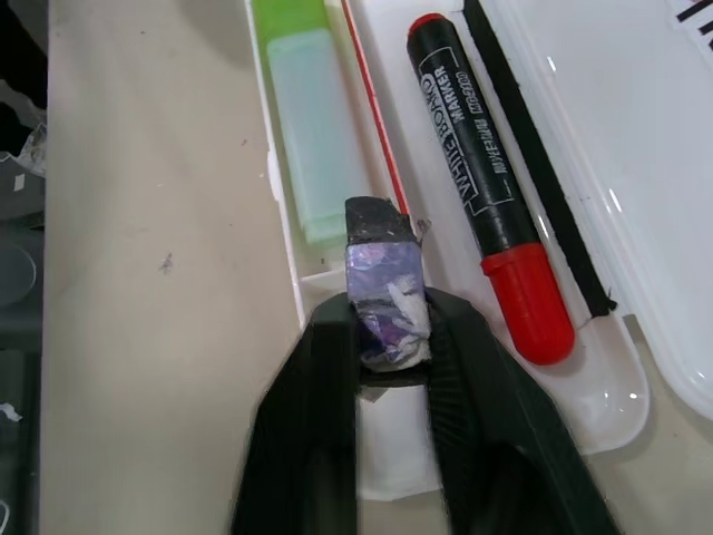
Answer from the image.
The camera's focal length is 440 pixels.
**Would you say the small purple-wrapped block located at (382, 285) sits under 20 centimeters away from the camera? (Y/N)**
Y

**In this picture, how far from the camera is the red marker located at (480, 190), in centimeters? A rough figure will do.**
14

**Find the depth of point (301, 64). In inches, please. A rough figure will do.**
7

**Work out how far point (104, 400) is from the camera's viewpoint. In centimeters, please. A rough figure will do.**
15

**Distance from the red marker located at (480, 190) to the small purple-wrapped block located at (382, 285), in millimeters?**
75

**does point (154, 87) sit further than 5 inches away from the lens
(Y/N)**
Y

